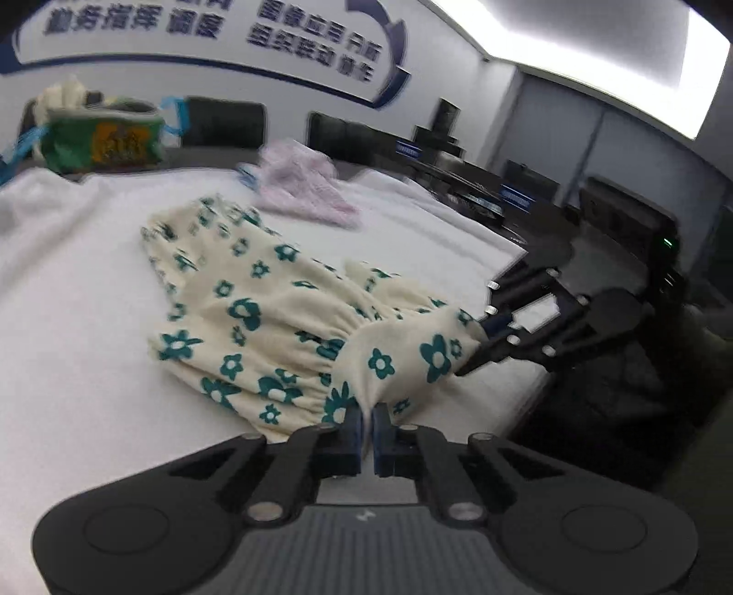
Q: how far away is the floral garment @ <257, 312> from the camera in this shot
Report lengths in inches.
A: 7.9 in.
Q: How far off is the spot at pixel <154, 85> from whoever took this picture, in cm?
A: 159.4 cm.
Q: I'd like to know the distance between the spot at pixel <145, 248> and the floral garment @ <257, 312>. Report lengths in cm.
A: 22.2 cm.
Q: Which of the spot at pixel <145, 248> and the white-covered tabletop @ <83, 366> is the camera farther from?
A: The spot at pixel <145, 248>.
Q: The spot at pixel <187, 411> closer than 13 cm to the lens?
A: No.
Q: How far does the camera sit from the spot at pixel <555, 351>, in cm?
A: 19.5 cm.
